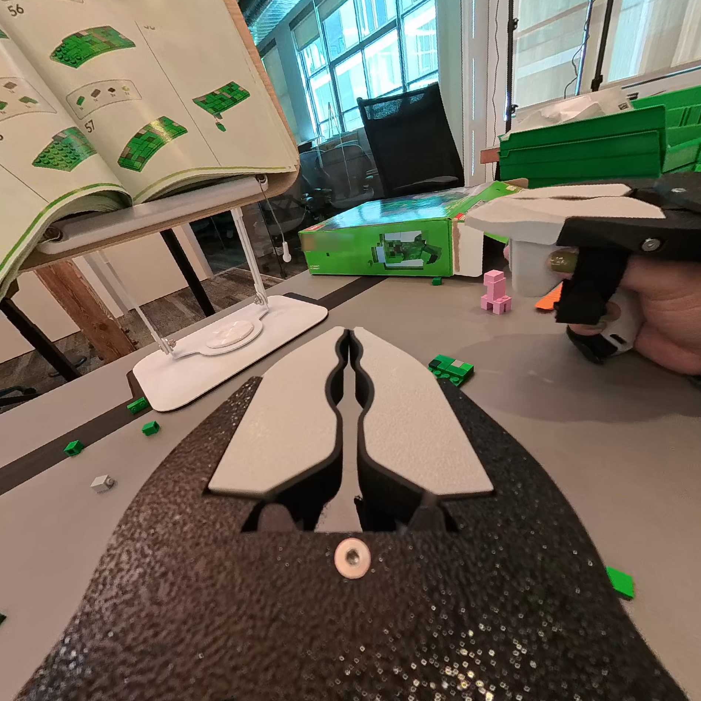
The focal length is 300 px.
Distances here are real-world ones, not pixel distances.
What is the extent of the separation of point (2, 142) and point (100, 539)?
262mm

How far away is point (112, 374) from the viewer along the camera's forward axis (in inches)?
15.44

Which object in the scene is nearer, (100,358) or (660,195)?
(660,195)

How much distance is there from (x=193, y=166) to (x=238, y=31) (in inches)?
7.46

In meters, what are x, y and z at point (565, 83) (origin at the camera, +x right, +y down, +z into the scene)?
(2.211, -2.732, 3.070)

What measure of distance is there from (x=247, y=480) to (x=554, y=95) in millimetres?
4684

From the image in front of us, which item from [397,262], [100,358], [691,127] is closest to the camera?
[397,262]

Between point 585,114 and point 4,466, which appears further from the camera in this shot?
point 585,114

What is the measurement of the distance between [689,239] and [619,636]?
0.169 metres

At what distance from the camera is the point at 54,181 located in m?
0.199

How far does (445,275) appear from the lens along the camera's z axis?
400 mm

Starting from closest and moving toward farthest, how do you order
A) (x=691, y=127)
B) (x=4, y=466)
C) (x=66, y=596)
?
(x=66, y=596)
(x=4, y=466)
(x=691, y=127)

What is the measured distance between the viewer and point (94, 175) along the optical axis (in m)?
0.215

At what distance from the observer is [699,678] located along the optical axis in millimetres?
98

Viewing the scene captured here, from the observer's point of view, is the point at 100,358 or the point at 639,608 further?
the point at 100,358

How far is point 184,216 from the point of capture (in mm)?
298

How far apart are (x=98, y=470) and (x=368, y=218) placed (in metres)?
0.439

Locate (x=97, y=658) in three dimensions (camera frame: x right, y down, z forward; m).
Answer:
(-0.034, 0.041, 0.039)

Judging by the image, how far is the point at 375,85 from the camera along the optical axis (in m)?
4.520

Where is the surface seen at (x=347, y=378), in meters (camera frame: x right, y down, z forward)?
(-0.002, 0.026, 0.273)

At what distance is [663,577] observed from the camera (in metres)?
0.119

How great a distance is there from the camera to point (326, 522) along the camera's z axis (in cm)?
16.8

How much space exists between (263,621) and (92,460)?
30.5cm
